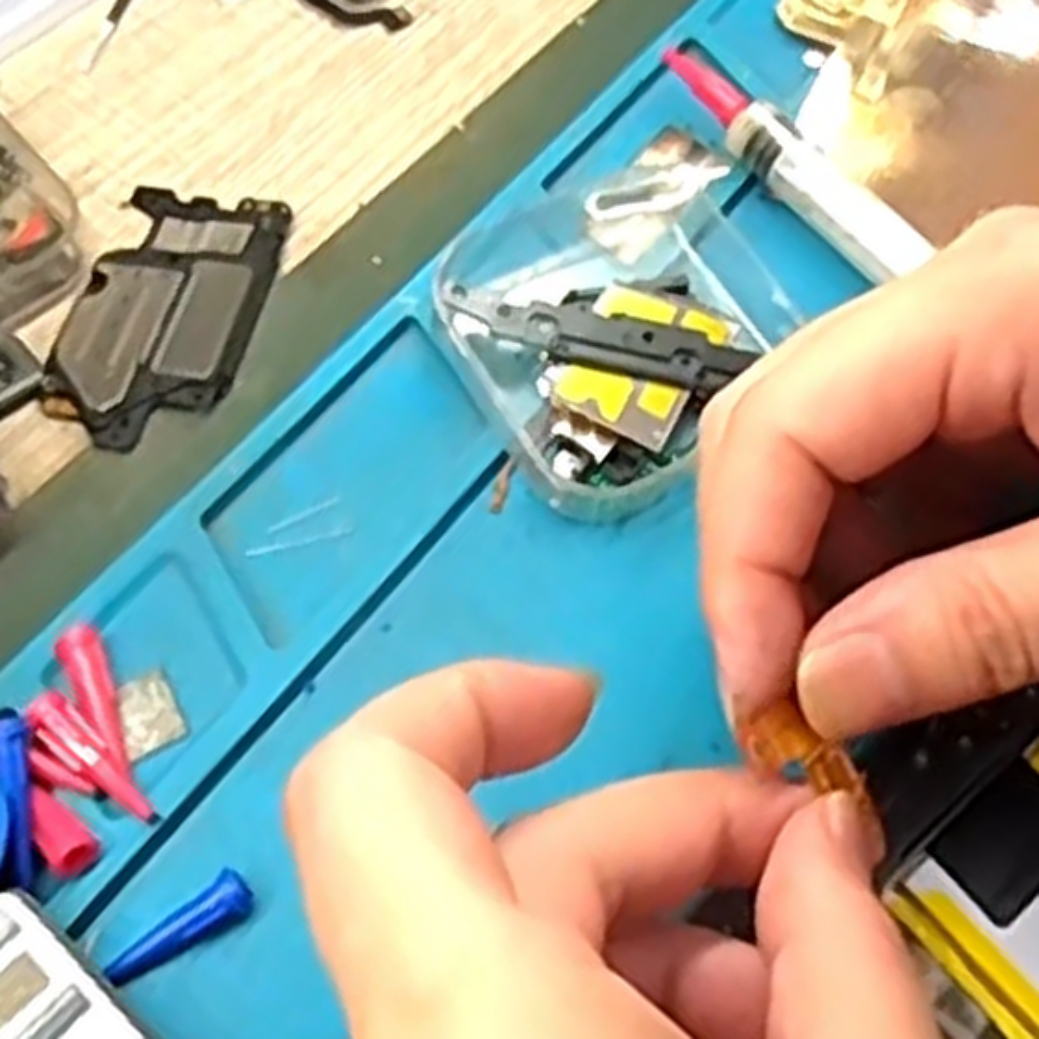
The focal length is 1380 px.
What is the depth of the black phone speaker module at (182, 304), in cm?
28.7
